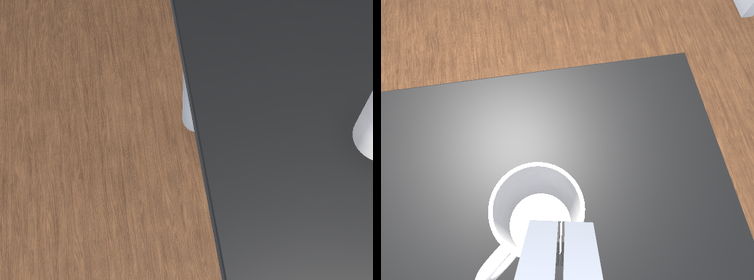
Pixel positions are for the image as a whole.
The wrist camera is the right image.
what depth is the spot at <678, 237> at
33.4 cm
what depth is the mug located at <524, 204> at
33.3 cm
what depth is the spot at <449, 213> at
33.0 cm
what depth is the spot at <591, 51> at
140.1 cm
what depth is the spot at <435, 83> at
130.4 cm
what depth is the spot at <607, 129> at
37.2 cm
